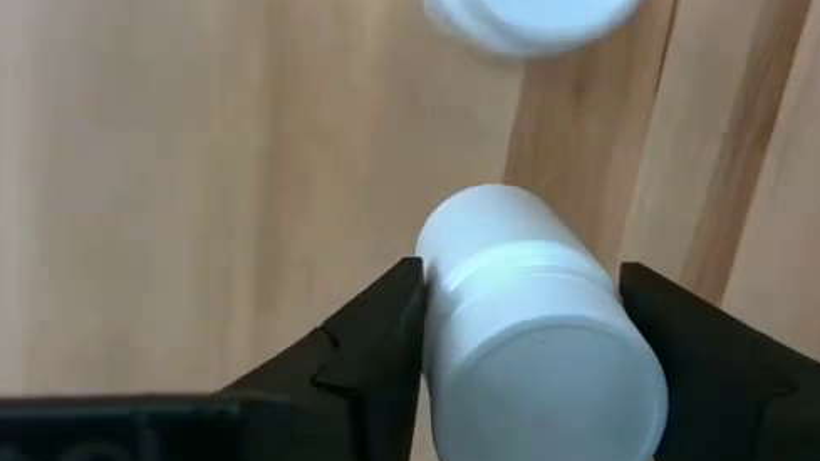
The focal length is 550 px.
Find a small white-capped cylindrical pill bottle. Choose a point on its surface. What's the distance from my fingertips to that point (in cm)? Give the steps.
Where the fingertips would meet: pixel (532, 292), depth ≈ 11.0 cm
Small white-capped cylindrical pill bottle: pixel (532, 344), depth ≈ 7.6 cm
Forward = object depth − fingertip depth = 7.6 − 11.0 = -3.4 cm
Right of the fingertips ≈ -0.3 cm
Down from the fingertips ≈ 0.1 cm
Total distance = √(forward² + right² + down²) = √((-3.4)² + (-0.3)² + 0.1²) = 3.4 cm
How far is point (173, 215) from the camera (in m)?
0.160
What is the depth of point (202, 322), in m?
0.169
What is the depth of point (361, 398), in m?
0.063
